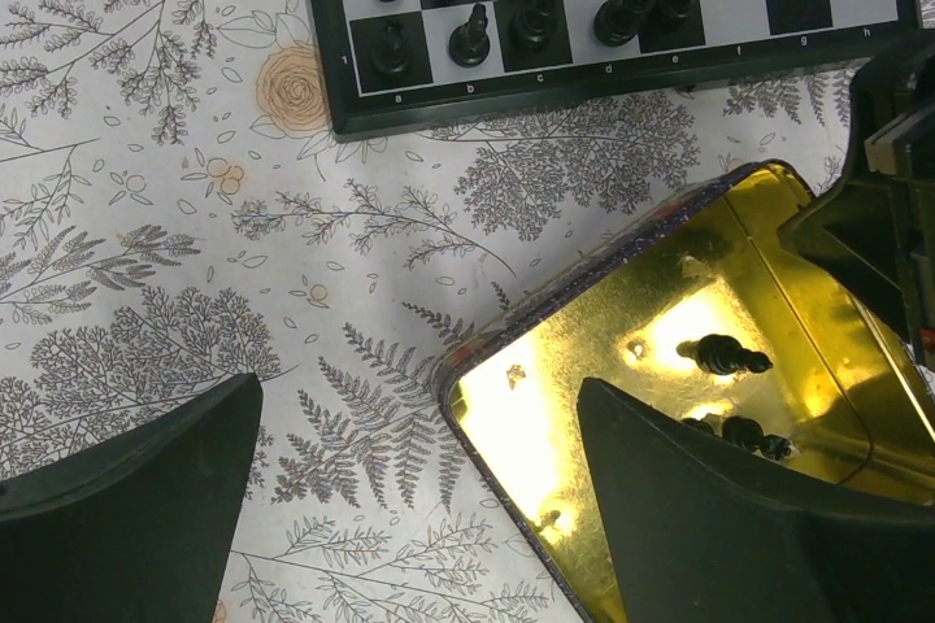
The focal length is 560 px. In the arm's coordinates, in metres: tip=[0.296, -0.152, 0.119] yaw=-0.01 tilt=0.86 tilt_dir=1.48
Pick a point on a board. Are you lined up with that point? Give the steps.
Board: pixel (738, 39)
Where the gripper would land if lowered straight down: (401, 354)
Error right in the picture ≈ 0.153 m
Error up in the picture ≈ 0.146 m
Picture right, in the arm's axes = (cos(yaw), sin(yaw)) = (cos(-0.01), sin(-0.01)) = (1.000, -0.010)
Picture up, in the arm's axes = (-sin(yaw), cos(yaw)) = (0.010, 1.000)
Move = error right × picture right + error up × picture up = 0.153 × (1.000, -0.010) + 0.146 × (0.010, 1.000) = (0.154, 0.144) m
New position = tip + move = (0.296, -0.152) + (0.154, 0.144) = (0.450, -0.008) m
Distance to move = √(0.154² + 0.144²) = 0.211 m
Lined up (within 0.02 m)? 0.211 ≥ 0.02, so no
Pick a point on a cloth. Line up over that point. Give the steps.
Cloth: pixel (142, 240)
Where the gripper would land if lowered straight down: (401, 354)
Error right in the picture ≈ -0.117 m
Error up in the picture ≈ 0.052 m
Picture right, in the arm's axes = (cos(yaw), sin(yaw)) = (cos(-0.01), sin(-0.01)) = (1.000, -0.010)
Picture up, in the arm's axes = (-sin(yaw), cos(yaw)) = (0.010, 1.000)
Move = error right × picture right + error up × picture up = -0.117 × (1.000, -0.010) + 0.052 × (0.010, 1.000) = (-0.116, 0.053) m
New position = tip + move = (0.296, -0.152) + (-0.116, 0.053) = (0.180, -0.099) m
Distance to move = √((-0.116)² + 0.053²) = 0.128 m
Already lined up (within 0.02 m)? 0.128 ≥ 0.02, so no
